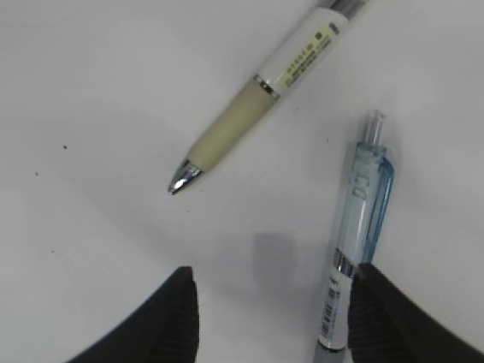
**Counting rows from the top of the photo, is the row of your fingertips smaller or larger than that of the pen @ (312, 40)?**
The row number is larger for the fingertips.

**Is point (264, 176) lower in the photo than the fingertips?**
No.

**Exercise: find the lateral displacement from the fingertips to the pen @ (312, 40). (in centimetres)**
Close to 1.5 centimetres to the right.

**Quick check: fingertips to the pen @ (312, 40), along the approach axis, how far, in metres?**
Approximately 0.050 metres.

